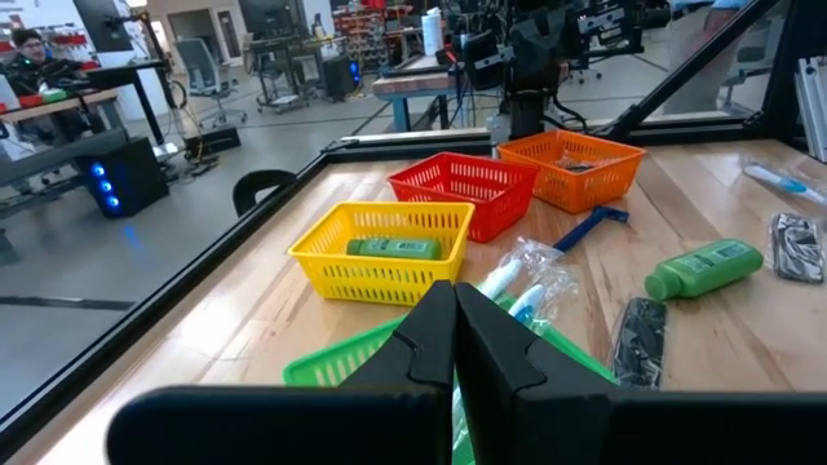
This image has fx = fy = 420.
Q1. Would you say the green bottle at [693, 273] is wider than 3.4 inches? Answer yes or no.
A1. No.

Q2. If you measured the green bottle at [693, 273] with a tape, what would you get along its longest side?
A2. 3.9 inches.

